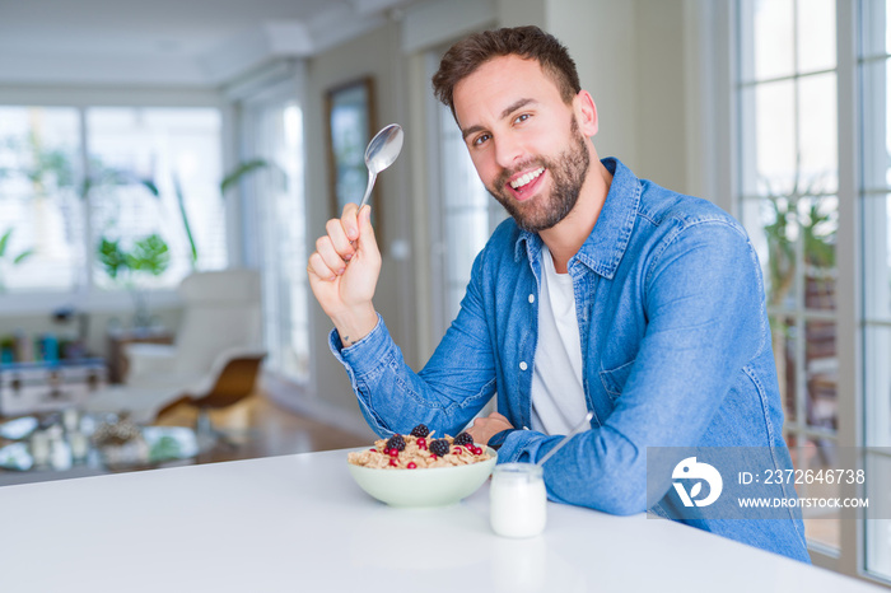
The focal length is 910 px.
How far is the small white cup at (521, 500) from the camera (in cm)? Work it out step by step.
Opposite edges: (517, 463), (517, 538)
Real span ≈ 8.1 cm
Apparent span = 538 - 463 = 75 px
Depth = focal length · real span / apparent span = 910 · 8.1 / 75 = 98.3 cm
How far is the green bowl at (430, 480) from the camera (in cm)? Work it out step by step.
Opposite edges: (350, 473), (495, 465)
Real span ≈ 17.3 cm
Apparent span = √((495 - 350)² + (473 - 465)²) = 145 px
Depth = focal length · real span / apparent span = 910 · 17.3 / 145 = 108.6 cm
